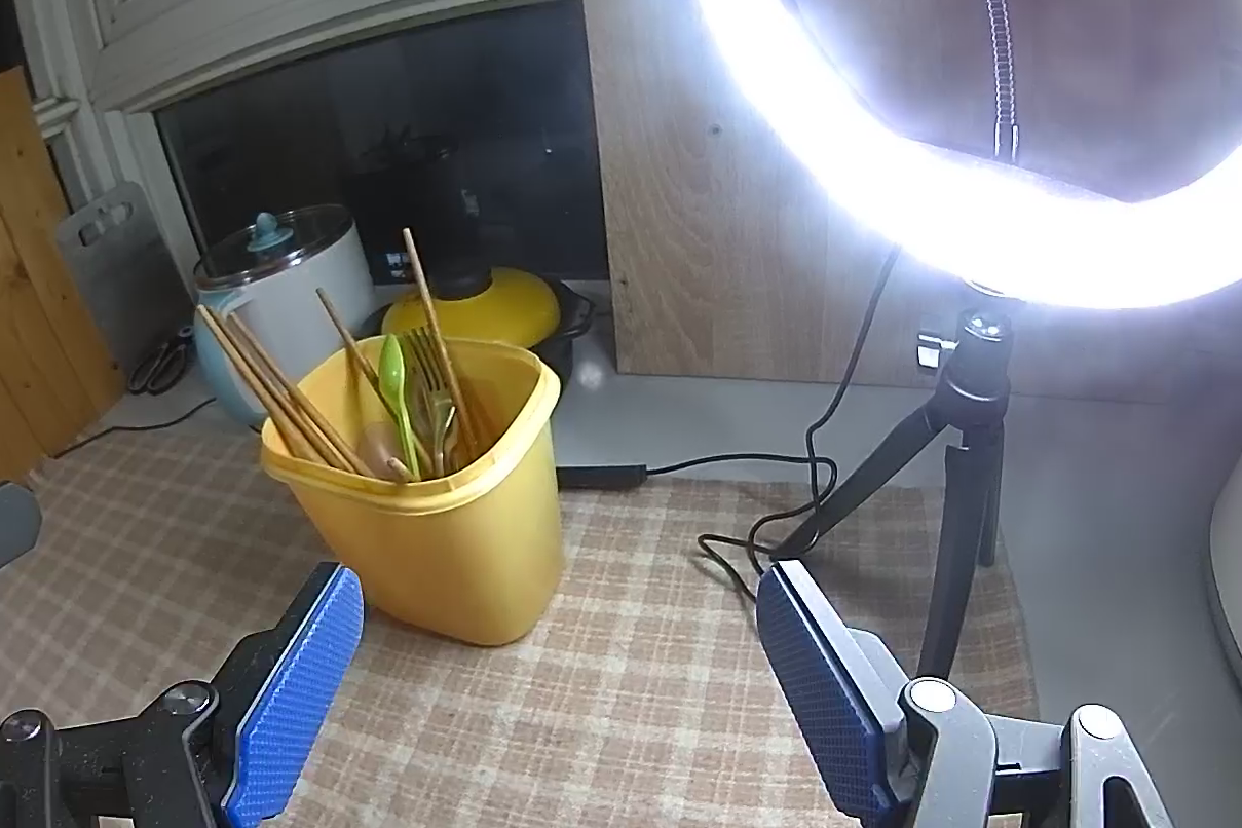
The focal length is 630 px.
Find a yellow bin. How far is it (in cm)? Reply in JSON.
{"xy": [460, 555], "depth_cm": 28.1}
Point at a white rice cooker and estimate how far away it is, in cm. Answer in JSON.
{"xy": [266, 272], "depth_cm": 48.8}
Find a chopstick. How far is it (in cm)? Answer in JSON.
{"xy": [466, 420], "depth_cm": 35.1}
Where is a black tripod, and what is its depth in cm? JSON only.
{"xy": [969, 398], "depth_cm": 20.8}
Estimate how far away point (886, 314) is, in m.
0.448
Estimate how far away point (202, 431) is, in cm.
56.0
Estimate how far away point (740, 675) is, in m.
0.303
